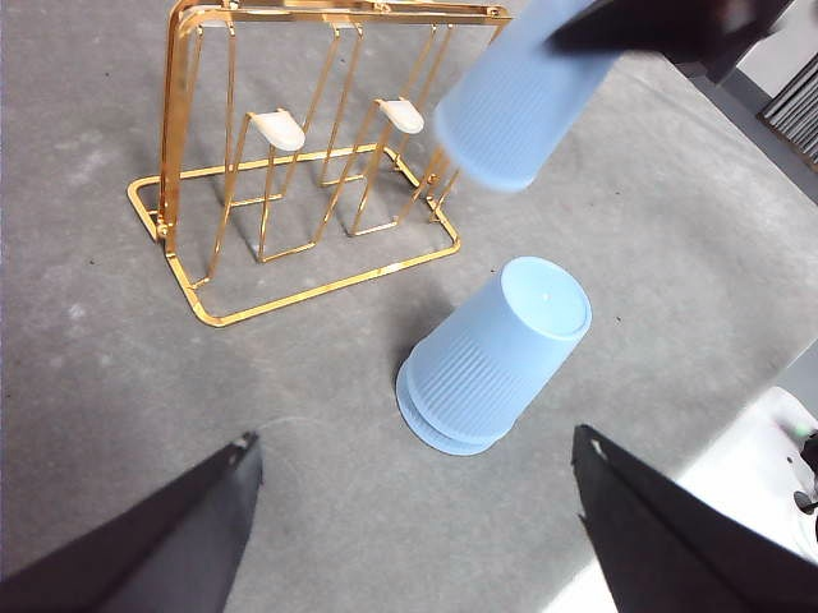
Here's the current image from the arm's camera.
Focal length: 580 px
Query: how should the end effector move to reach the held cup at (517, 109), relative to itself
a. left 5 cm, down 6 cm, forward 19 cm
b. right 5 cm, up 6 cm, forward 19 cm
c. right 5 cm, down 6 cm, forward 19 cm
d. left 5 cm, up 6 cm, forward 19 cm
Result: b
